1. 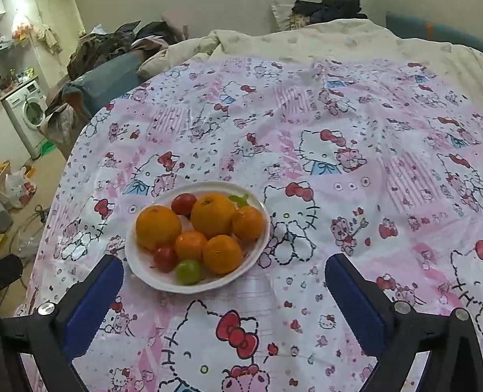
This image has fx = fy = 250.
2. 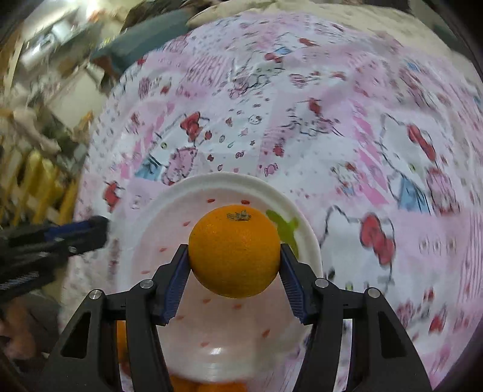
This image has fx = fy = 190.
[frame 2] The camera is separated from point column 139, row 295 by 66 millimetres.
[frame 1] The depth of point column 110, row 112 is 540 millimetres.
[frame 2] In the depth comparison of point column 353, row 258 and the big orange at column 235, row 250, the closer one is the big orange at column 235, row 250.
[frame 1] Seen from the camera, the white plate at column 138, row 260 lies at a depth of 294 millimetres.
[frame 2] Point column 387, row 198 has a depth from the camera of 132 millimetres.
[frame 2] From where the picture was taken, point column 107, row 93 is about 534 millimetres away.
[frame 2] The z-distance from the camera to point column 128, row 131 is 287 millimetres.
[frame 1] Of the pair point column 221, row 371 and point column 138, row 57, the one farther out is point column 138, row 57.
